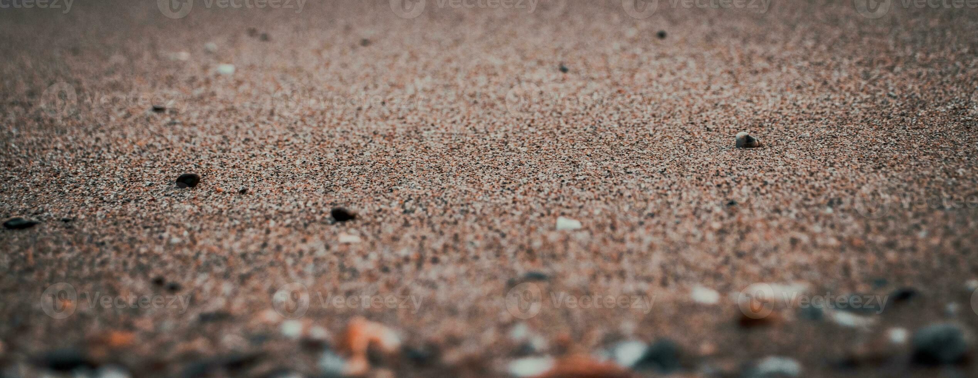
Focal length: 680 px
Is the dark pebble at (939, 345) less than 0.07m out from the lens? No.
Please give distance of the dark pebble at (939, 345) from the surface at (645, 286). Estimated: 0.071m.
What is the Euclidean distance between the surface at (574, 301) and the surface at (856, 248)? I get 0.087m.
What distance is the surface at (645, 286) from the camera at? Roughly 0.194m from the viewpoint.
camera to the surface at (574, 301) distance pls I'd estimate 0.191m.
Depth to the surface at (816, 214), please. 0.219m.
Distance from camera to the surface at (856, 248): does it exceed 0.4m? No.
